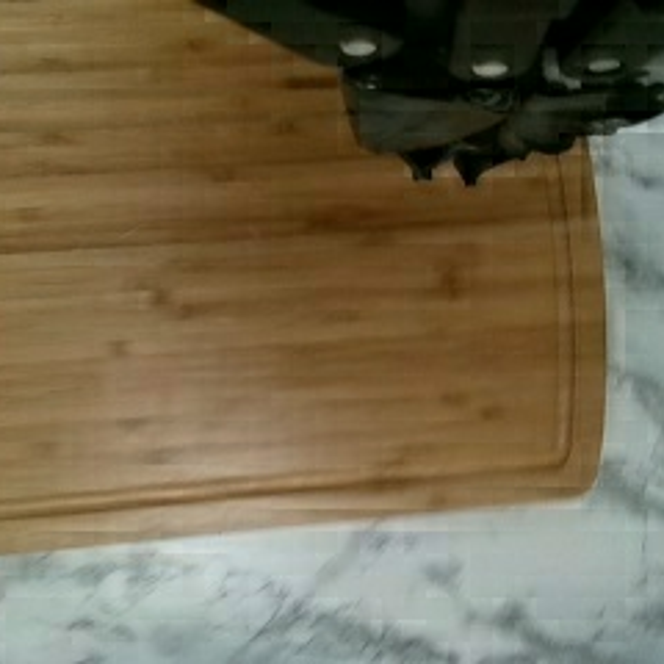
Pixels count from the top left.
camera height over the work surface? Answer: Approx. 0.421 m
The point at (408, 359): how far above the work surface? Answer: Approx. 0.019 m
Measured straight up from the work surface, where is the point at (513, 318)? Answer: Approx. 0.019 m
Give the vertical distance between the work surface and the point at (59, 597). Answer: Approx. 0.000 m
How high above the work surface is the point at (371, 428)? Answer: Approx. 0.018 m
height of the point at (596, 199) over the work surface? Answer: Approx. 0.016 m
